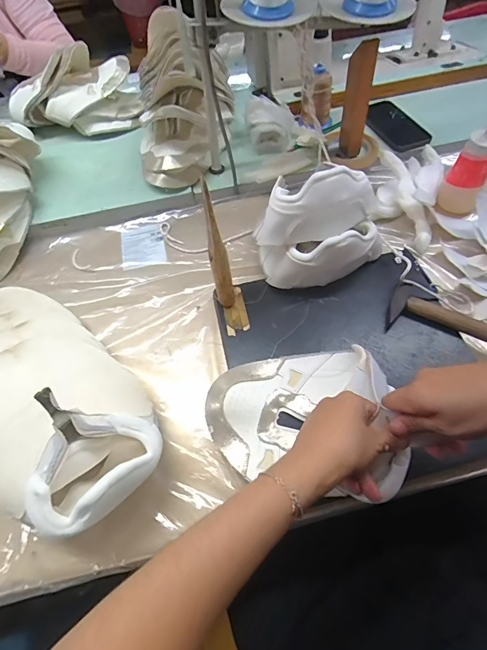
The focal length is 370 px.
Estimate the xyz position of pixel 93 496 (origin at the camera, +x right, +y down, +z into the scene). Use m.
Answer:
(-0.140, 0.159, 0.360)

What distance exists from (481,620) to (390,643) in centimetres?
8.3

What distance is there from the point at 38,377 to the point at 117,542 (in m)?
0.201

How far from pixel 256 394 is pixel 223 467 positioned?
91 mm

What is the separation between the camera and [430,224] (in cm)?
60.7

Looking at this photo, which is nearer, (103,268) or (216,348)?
(216,348)

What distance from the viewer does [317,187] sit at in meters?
0.450

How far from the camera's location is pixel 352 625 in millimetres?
402

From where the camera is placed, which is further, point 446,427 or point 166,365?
point 166,365

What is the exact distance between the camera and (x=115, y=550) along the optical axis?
1.367ft

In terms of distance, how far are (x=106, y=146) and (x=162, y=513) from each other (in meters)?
0.729

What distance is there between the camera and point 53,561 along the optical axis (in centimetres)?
41.6

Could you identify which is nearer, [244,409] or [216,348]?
[244,409]

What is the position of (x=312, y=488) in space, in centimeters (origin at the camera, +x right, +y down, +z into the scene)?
(5.0, 11.8, 27.7)

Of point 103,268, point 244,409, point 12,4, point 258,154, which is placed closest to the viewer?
point 244,409

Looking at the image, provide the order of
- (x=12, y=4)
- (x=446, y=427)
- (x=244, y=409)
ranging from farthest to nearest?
(x=12, y=4) → (x=244, y=409) → (x=446, y=427)

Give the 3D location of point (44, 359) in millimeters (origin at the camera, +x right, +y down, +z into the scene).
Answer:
(-237, 40, 449)

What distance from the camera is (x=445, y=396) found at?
31.2 cm

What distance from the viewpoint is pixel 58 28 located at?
91.2 cm

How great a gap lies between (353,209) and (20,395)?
1.517 ft

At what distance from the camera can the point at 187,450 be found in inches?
18.13

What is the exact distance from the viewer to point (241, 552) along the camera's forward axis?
0.250 metres

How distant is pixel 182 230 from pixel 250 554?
0.521 m
